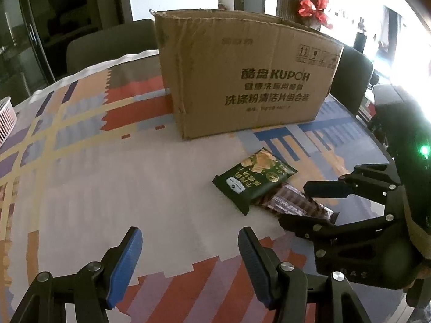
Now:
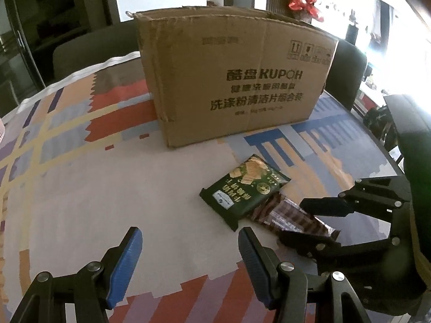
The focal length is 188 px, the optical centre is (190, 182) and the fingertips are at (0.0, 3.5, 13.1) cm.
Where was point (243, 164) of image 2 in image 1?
[253, 155]
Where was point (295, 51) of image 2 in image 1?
[303, 55]
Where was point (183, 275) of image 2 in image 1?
[195, 256]
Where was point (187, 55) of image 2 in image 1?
[207, 53]
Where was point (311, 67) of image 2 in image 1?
[317, 70]
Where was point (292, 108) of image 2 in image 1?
[299, 108]
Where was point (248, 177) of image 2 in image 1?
[258, 167]
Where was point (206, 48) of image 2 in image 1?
[224, 48]
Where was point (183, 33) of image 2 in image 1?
[205, 33]
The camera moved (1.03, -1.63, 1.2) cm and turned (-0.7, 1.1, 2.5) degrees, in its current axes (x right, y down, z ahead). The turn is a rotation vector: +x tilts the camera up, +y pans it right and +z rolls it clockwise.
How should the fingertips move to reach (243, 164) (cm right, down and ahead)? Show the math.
In image 1: (253, 155)
Lens distortion: small
Without the rotation = (253, 155) rotated by (0.7, -1.1, -2.5) degrees = (248, 150)
Shift in y = 150 - 164 = -14 px
Pixels from centre = 150 - 182 = -32 px
Depth = (focal length * move down - pixels from centre * move ahead) / shift = (188 * (-1.63) - (-32) * 1.2) / (-14) = (-306.44 - (-38.4)) / (-14) = -268.04 / (-14) = 19.1 cm
Right of the camera ~ 5.6 cm
Down from the camera ~ -1.8 cm
Offset = (right, down, depth) - fingertips = (5.6, -1.8, 19.1) - (0.0, 3.5, 13.1) = (5.6, -5.3, 6.0) cm
Between the fingers? no
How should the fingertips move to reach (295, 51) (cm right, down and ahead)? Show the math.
In image 1: (303, 55)
Lens distortion: too large to triangulate
Depth by eye ~ 13.9 cm
Right of the camera ~ 11.2 cm
Down from the camera ~ -14.0 cm
Offset = (right, down, depth) - fingertips = (11.2, -14.0, 13.9) - (0.0, 3.5, 13.1) = (11.2, -17.5, 0.8) cm
Between the fingers? no
